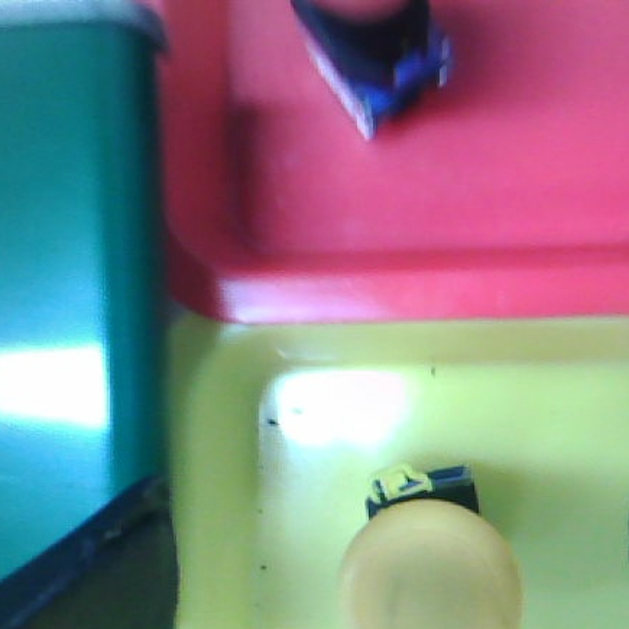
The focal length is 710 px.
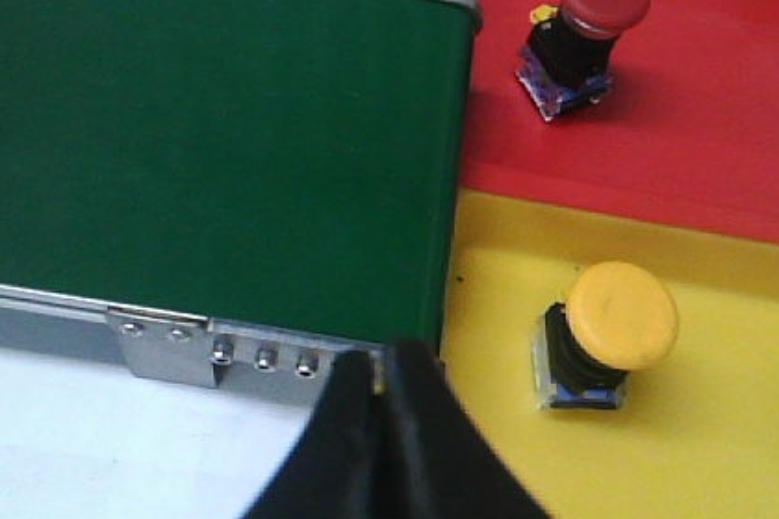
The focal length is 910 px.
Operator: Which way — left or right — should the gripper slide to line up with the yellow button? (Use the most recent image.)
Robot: Right.
